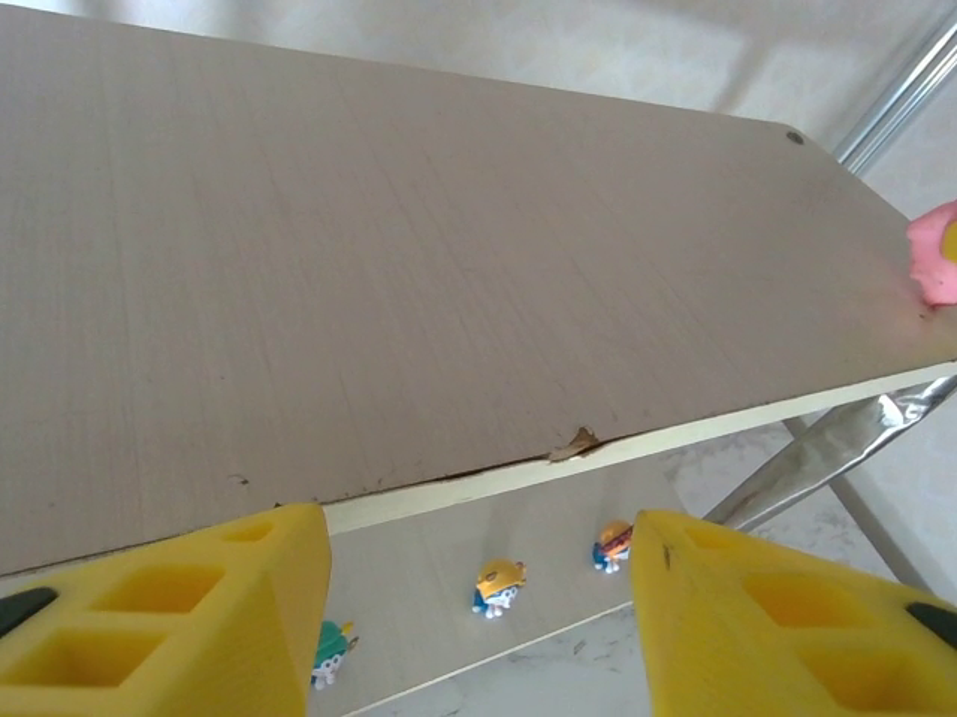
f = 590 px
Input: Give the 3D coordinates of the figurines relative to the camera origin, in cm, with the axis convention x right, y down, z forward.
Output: (1.4, 14.6, 37.5)
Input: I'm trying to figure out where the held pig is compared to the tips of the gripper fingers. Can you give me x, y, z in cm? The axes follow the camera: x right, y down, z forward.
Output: (20.1, -7.6, 16.0)
